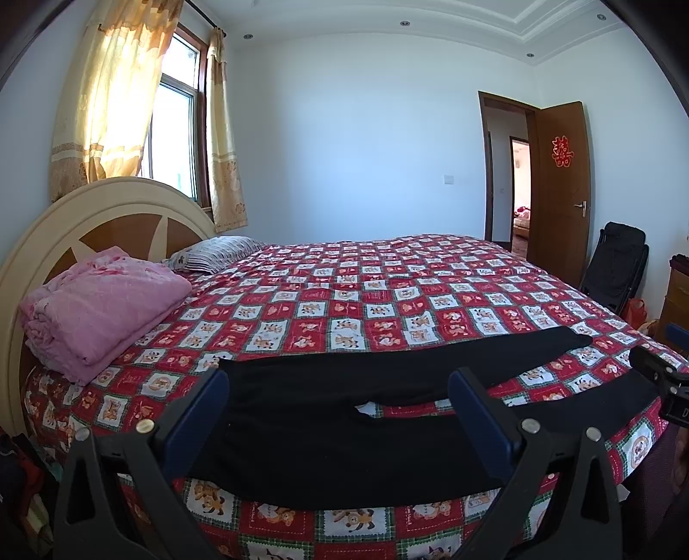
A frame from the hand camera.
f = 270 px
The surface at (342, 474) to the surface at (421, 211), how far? About 99.1 inches.
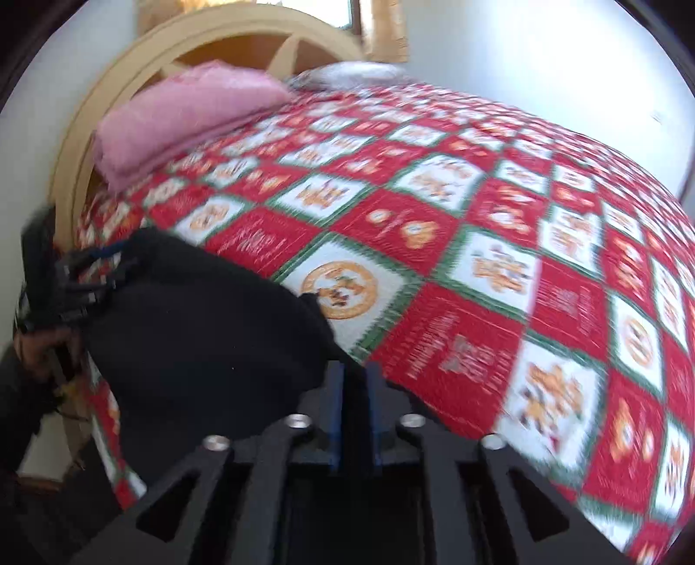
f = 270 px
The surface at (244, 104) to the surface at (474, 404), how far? About 30.9 inches.
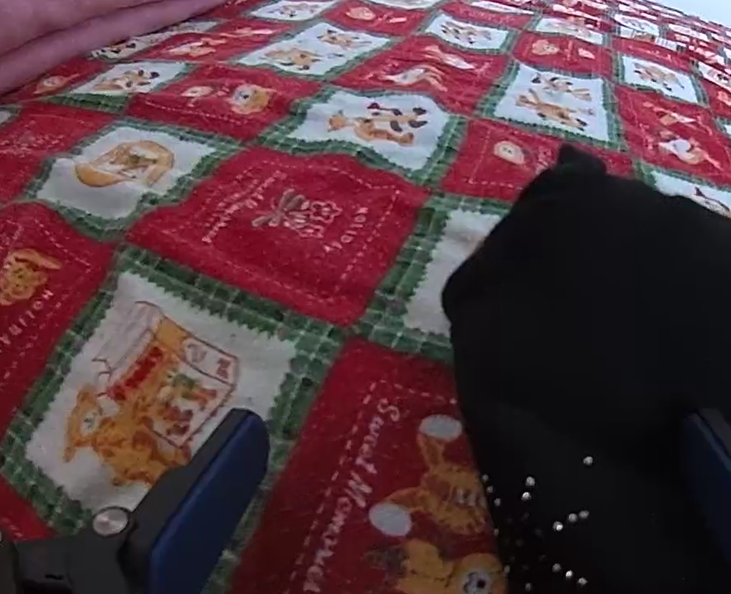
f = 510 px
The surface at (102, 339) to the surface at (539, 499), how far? About 5.5 inches.
